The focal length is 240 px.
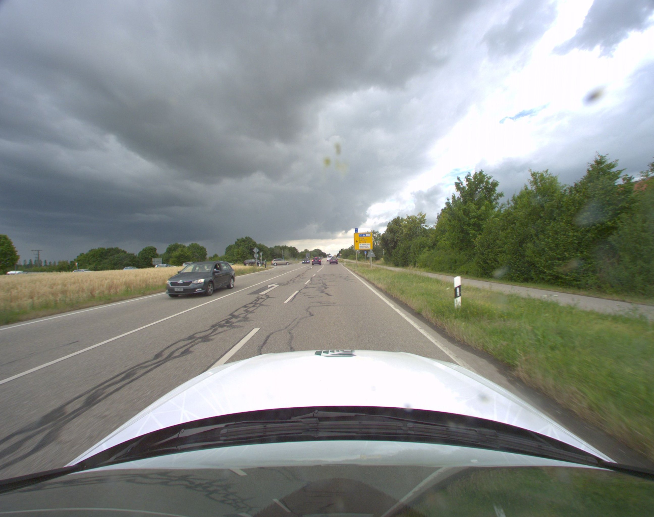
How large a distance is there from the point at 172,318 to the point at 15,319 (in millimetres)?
4354

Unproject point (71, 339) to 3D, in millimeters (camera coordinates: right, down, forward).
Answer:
(-5158, 1613, 4859)

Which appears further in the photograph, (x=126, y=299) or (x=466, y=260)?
(x=466, y=260)

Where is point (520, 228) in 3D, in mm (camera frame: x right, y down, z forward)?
(10603, -1598, 13734)

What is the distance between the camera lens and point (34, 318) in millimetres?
6934

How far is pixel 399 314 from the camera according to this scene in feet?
20.9

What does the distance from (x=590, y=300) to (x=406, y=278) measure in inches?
293

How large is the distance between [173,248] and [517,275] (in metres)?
89.7

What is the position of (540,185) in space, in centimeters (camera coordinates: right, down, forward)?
(1252, -425, 1470)

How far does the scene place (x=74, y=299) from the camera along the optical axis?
8961mm

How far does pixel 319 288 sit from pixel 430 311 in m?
6.75

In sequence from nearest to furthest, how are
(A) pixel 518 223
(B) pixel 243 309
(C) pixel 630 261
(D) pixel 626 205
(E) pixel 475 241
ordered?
(B) pixel 243 309
(C) pixel 630 261
(D) pixel 626 205
(A) pixel 518 223
(E) pixel 475 241

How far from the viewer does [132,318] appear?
6634 mm

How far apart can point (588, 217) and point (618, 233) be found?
5.80 feet

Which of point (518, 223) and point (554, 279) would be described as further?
point (518, 223)

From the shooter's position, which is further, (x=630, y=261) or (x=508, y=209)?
(x=508, y=209)

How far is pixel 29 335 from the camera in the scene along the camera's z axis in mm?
5316

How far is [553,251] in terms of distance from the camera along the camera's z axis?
1088 cm

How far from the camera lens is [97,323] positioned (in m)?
6.21

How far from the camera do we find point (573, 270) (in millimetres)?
10242

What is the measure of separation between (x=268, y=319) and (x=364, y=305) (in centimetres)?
303

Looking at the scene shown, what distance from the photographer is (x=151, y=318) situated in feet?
21.2

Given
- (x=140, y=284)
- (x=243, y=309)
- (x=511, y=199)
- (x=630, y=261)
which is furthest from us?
(x=511, y=199)
